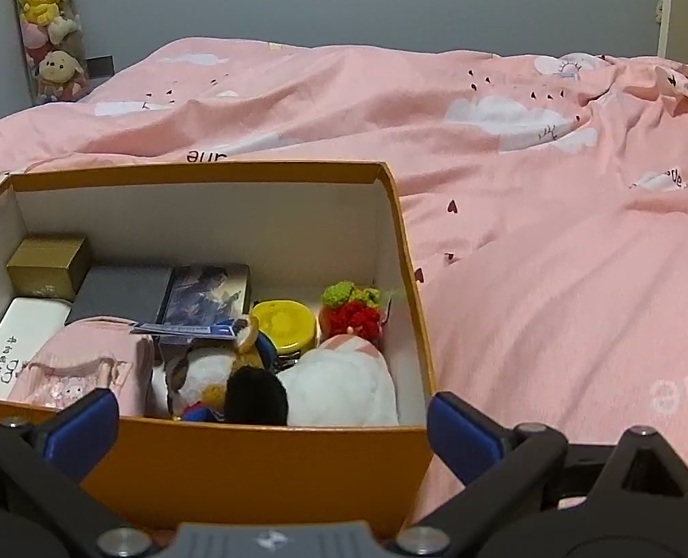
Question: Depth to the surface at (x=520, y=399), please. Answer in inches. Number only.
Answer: 9.2

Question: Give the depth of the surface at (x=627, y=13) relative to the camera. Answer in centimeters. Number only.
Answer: 160.9

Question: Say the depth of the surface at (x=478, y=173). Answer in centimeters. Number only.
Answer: 54.0

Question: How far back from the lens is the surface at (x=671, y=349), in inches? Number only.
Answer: 7.9

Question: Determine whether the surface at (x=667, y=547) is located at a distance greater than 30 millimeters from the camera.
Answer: Yes

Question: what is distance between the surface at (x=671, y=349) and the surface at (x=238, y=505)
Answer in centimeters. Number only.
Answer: 22.0

